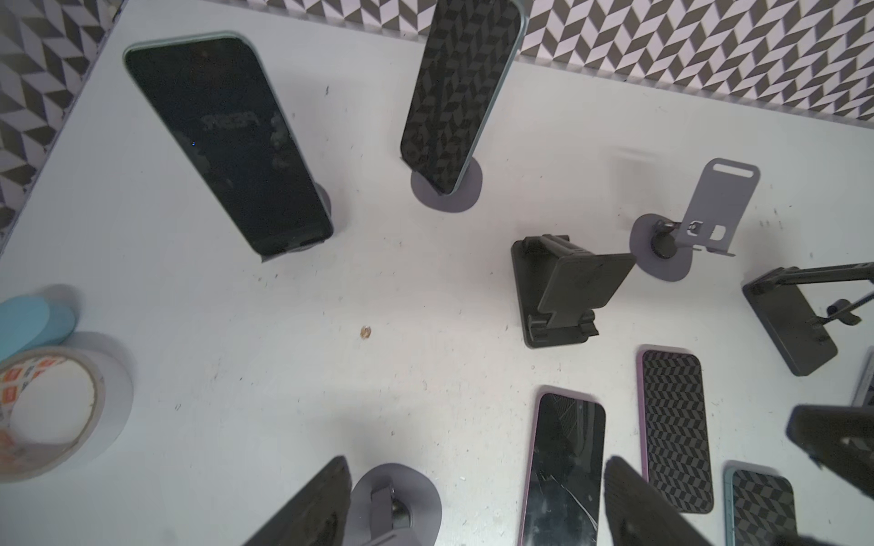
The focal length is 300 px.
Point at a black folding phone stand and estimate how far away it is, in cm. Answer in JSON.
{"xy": [569, 281], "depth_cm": 25.9}
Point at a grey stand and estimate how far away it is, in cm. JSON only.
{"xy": [663, 241], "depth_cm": 38.1}
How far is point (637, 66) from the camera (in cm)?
46.2
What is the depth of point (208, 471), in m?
0.256
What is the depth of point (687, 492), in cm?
30.5
